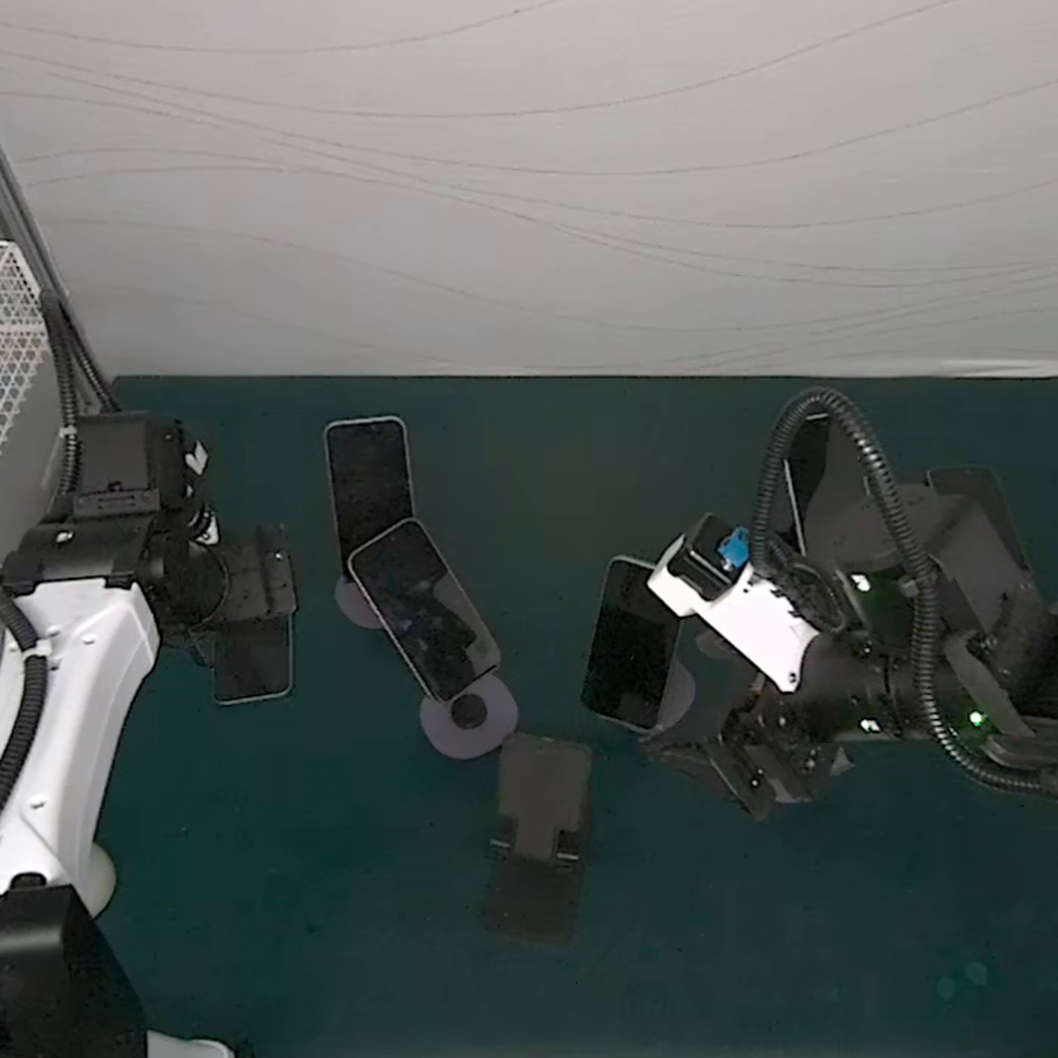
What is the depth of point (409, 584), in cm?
91.0
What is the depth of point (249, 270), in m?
1.148
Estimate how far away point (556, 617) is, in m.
0.922
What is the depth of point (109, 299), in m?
1.167
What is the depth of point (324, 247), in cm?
112.4
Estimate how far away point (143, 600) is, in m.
0.574
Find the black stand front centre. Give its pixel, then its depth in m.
(538, 903), 0.871 m
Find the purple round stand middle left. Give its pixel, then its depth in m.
(480, 721), 0.975 m
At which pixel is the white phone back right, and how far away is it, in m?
(841, 532), 0.513 m
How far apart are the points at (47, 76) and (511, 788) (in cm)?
74.1
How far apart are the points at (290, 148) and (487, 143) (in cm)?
18.8
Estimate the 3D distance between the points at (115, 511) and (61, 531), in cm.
5.4
